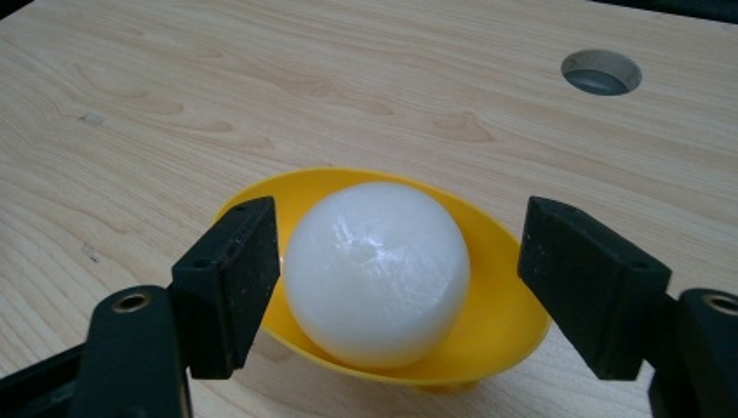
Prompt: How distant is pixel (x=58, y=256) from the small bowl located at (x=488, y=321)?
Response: I get 0.238 metres.

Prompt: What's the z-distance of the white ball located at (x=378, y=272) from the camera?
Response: 0.121 metres.

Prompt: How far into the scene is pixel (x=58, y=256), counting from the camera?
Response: 0.218 metres or so.

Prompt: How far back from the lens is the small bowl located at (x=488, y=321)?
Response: Close to 0.135 metres.

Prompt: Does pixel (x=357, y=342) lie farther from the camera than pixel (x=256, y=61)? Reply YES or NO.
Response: NO

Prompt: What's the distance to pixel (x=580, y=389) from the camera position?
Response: Somewhere near 0.154 metres.

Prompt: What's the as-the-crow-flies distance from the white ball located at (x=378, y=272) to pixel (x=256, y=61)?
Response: Around 0.249 metres, point to point.

